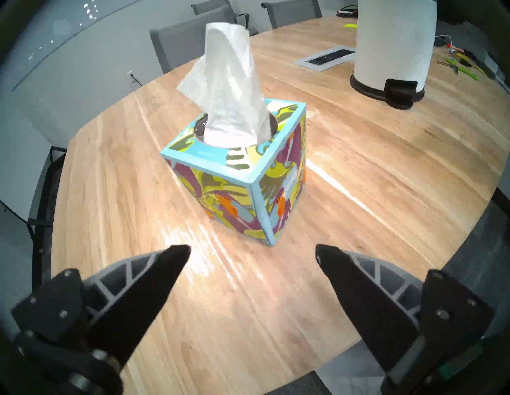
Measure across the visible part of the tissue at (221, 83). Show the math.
Physical size ~ 9.3 cm
Edge pixels: (206, 25), (238, 147)
Apparent size = sqrt((238 - 206)**2 + (147 - 25)**2) = 126 px
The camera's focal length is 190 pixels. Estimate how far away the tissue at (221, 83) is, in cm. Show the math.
Depth = focal length * physical size / apparent size = 190 * 9.3 / 126 = 14.0 cm
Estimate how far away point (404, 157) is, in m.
0.284
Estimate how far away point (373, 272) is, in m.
0.074
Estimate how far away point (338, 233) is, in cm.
23.7
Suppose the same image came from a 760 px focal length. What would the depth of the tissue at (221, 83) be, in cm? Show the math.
Depth = focal length * physical size / apparent size = 760 * 9.3 / 126 = 56.1 cm
